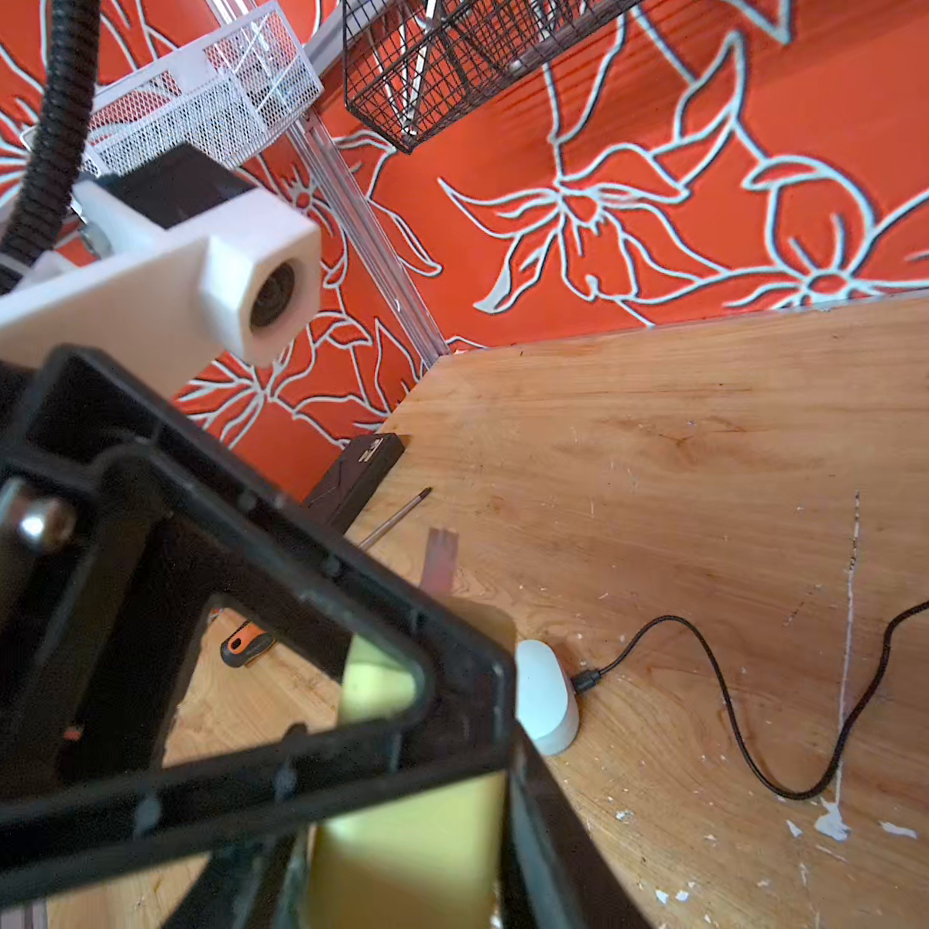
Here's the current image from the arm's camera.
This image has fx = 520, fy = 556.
I need the distance from the fingertips to the yellow charger block at 409,856. (Unit: cm)
Answer: 2.7
